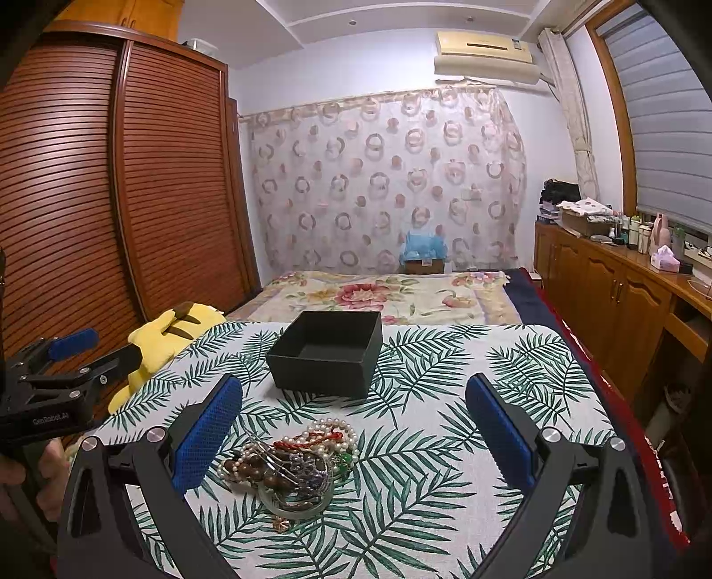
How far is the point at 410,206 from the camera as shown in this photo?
2.084 metres

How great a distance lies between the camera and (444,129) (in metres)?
1.760

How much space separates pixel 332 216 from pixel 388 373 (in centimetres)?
202.8

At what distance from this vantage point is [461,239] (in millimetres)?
2073

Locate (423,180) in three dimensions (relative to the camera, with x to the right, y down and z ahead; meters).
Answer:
(0.541, -0.947, 1.976)

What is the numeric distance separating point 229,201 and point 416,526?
59.93 inches

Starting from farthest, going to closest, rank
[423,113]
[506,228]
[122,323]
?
1. [506,228]
2. [423,113]
3. [122,323]

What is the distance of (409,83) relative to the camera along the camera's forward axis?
5.420 feet

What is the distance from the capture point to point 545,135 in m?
1.539

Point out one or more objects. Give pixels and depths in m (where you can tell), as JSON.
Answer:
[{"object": "table", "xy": [512, 379], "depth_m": 0.306}, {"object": "yellow plush toy", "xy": [174, 330], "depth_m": 0.694}, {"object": "open black box", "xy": [329, 352]}]

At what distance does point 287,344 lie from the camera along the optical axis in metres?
0.384

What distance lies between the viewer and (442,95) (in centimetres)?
163.9

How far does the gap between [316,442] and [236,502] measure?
10.5cm

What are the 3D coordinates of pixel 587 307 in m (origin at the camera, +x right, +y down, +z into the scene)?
(1.370, 0.038, 1.182)

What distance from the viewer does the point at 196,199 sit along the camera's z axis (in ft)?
3.452

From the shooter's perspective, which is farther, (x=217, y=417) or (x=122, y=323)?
(x=122, y=323)

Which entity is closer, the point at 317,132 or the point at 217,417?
the point at 217,417

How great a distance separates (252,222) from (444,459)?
8.174ft
